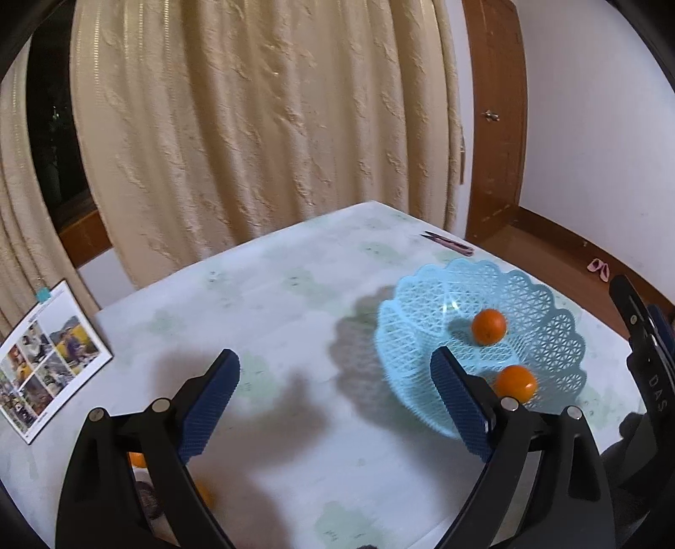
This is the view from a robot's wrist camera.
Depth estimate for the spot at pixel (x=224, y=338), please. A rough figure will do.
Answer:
The distance between the lens and the spot at pixel (x=224, y=338) is 298 mm.
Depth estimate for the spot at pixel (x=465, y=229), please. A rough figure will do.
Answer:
The distance between the lens and the spot at pixel (x=465, y=229) is 1475 mm.
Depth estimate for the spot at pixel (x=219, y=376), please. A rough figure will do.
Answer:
The distance between the lens and the spot at pixel (x=219, y=376) is 89 mm.
